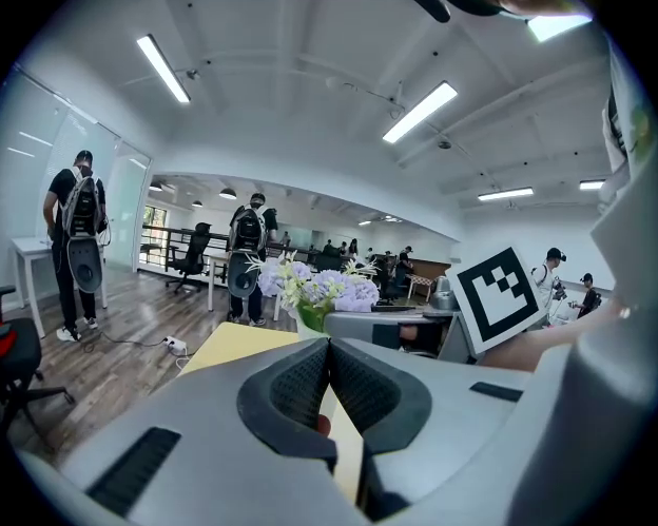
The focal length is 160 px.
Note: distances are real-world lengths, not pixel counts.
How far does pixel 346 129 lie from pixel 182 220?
6.636 m

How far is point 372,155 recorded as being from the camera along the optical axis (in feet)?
11.297

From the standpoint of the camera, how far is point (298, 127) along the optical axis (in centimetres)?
290.2

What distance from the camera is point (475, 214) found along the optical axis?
4.270 m

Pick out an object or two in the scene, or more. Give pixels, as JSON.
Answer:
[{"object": "purple flowers", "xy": [318, 293]}]

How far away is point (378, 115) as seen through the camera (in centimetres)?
239.9

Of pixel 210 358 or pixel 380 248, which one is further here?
pixel 380 248

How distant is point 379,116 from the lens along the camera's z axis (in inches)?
95.30

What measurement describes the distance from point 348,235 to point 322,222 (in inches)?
42.19

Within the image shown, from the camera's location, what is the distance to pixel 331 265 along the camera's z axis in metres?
3.065

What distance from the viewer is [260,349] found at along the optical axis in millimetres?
467

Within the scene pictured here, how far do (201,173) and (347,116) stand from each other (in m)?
3.281

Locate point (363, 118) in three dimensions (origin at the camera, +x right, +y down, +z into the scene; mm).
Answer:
(711, -3001, 2577)

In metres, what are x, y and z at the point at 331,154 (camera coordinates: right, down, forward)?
(0.059, -2.475, 3.203)

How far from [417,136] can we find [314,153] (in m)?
2.295

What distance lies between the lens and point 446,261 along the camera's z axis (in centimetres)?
515.1

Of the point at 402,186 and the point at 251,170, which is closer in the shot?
the point at 251,170

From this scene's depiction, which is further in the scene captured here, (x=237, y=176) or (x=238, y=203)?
(x=238, y=203)
